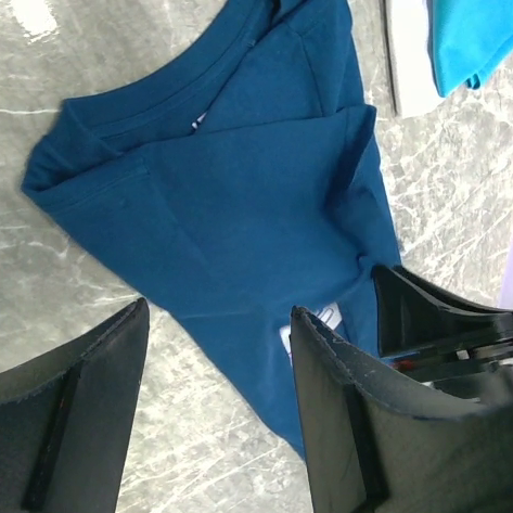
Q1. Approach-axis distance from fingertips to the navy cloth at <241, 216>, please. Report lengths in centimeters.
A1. 15.2 cm

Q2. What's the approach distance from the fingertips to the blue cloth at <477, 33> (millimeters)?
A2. 293 mm

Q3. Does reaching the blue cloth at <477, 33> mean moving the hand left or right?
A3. Right

